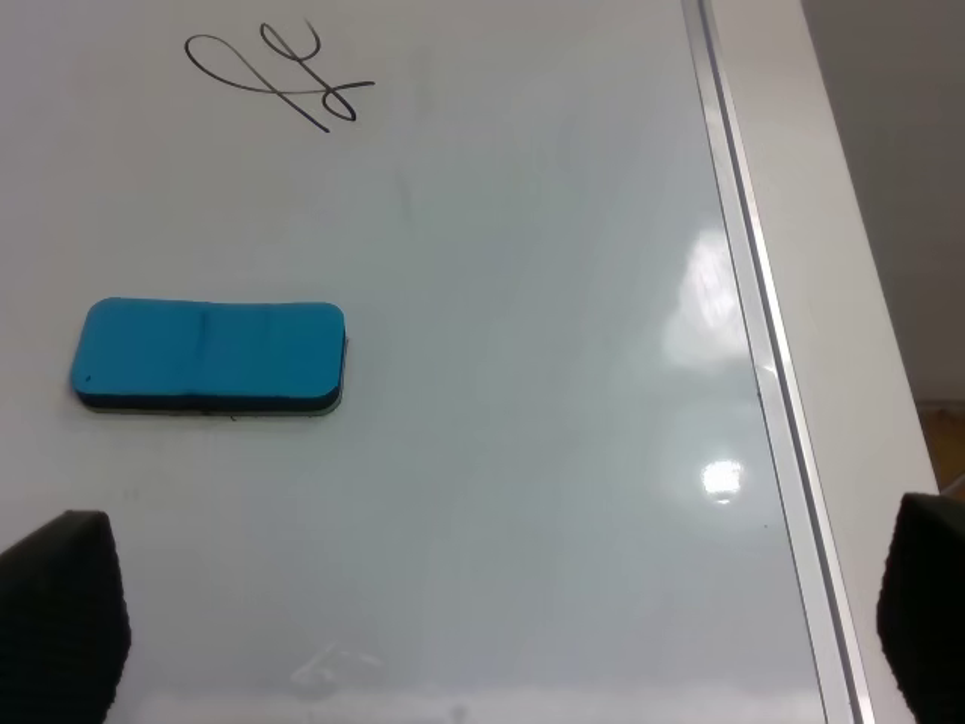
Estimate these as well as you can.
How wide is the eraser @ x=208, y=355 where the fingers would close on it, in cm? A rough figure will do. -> roughly 5 cm
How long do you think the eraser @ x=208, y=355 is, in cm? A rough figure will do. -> roughly 11 cm
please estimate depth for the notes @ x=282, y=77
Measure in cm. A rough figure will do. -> roughly 51 cm
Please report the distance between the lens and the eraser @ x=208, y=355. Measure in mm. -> roughly 377 mm
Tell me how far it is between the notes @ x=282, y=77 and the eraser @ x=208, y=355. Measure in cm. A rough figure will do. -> roughly 20 cm
